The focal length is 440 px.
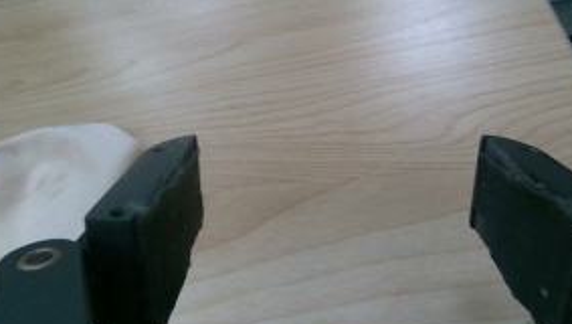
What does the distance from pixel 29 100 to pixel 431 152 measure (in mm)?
228

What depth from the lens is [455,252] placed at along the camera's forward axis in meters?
0.134

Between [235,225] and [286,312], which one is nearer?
[286,312]

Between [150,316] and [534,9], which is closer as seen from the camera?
[150,316]

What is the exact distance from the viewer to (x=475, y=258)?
132 millimetres

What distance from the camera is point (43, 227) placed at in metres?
0.190

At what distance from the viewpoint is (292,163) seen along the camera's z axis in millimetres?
174

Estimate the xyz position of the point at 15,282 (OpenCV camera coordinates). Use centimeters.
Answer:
(-3.8, 1.7, 6.3)

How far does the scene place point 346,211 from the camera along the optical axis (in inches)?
6.07

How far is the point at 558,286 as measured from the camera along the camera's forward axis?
69mm

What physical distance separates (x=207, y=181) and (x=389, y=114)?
7.9 cm

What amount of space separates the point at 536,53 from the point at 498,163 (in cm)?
11.7

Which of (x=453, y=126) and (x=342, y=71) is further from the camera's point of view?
(x=342, y=71)

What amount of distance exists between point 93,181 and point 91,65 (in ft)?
0.322

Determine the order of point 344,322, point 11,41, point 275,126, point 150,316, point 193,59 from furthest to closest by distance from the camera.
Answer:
1. point 11,41
2. point 193,59
3. point 275,126
4. point 344,322
5. point 150,316

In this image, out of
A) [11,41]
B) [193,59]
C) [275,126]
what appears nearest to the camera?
[275,126]

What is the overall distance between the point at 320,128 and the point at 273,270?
6.3 centimetres

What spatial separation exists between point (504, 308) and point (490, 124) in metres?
0.068

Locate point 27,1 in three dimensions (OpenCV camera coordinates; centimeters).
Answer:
(-21.1, -13.2, 35.9)

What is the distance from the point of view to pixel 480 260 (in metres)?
0.131

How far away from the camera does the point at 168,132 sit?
0.206 meters

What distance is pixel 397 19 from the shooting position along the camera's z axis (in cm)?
21.3

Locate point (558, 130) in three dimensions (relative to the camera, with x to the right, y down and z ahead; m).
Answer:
(0.096, -0.011, 0.150)
